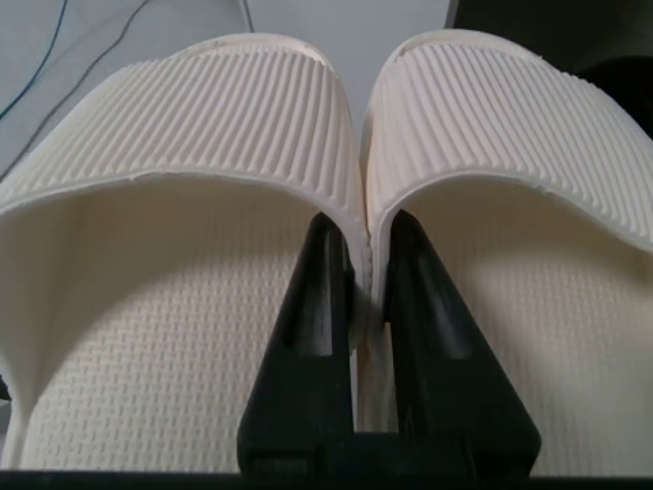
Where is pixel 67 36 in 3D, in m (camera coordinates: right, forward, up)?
(-0.680, 1.178, 0.549)

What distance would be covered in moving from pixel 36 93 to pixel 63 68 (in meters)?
0.091

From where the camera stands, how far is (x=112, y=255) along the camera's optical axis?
0.153m

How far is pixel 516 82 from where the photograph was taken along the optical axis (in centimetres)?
17.0

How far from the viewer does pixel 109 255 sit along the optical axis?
0.153 m

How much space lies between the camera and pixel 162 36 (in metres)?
1.138

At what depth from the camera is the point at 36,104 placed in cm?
110.3

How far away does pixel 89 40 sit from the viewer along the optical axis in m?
1.162

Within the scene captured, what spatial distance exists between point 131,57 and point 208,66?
110.7 cm

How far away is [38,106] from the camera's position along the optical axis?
109.8 cm

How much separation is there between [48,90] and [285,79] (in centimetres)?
120.0

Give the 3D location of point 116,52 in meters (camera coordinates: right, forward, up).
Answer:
(-0.531, 1.133, 0.487)

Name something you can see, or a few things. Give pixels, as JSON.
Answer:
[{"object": "white slippers", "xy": [348, 233]}]

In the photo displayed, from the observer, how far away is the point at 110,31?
116.4cm
